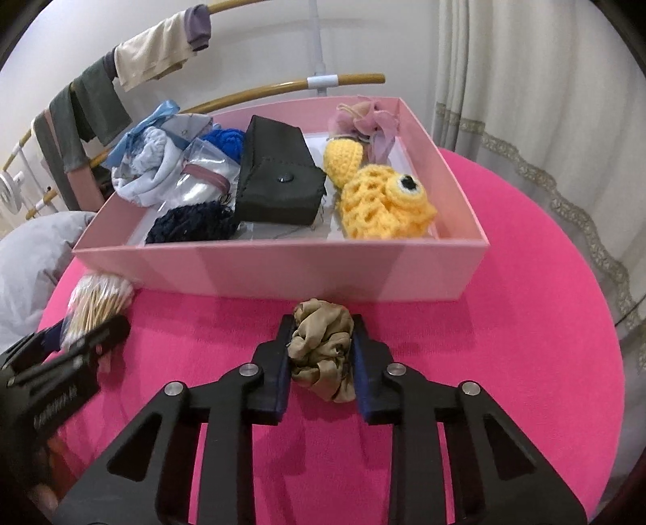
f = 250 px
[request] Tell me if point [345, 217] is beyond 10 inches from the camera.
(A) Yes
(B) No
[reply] B
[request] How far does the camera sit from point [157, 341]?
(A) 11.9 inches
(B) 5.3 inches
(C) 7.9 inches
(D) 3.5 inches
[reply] B
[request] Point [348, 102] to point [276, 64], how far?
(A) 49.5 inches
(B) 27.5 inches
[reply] A
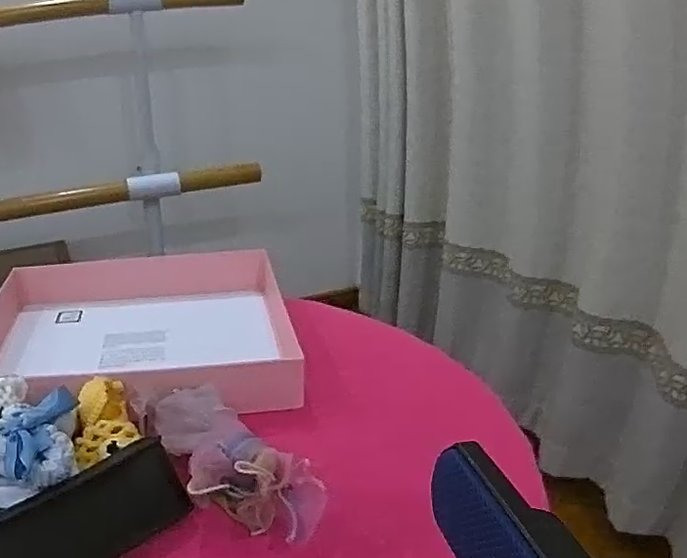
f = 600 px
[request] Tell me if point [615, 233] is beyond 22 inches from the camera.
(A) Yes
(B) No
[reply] A
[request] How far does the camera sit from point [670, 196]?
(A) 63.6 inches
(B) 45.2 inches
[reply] B
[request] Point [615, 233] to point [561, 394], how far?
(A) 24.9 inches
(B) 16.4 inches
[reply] B
